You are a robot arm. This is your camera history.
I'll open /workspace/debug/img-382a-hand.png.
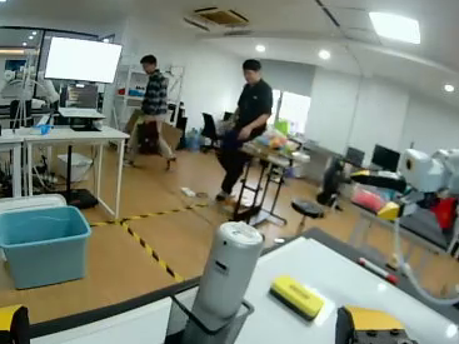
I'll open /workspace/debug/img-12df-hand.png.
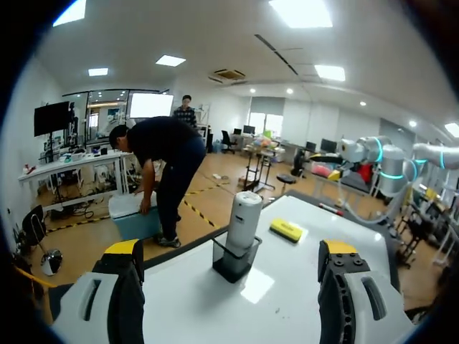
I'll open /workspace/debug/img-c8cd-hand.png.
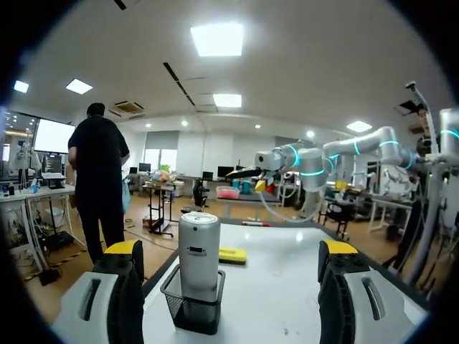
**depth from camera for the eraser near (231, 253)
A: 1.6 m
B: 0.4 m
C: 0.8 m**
B

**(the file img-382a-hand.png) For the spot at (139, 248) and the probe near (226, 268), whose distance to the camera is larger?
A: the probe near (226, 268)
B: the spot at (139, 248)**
B

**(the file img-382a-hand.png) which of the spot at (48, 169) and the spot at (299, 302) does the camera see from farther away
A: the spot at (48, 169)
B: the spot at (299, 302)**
A

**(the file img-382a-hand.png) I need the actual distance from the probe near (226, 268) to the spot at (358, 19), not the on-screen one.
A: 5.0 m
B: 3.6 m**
B

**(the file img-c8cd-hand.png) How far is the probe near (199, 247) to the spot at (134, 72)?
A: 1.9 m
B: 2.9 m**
B

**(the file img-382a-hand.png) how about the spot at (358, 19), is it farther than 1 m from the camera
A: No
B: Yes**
B

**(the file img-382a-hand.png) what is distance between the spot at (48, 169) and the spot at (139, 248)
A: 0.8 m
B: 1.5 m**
B

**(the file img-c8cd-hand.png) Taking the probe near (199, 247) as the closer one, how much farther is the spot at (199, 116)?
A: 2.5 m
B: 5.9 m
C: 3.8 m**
C

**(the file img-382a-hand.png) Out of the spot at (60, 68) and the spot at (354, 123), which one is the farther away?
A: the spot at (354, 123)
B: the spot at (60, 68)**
A

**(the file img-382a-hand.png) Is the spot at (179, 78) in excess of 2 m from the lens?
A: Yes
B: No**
A

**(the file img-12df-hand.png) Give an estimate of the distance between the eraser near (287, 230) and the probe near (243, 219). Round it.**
0.3 m

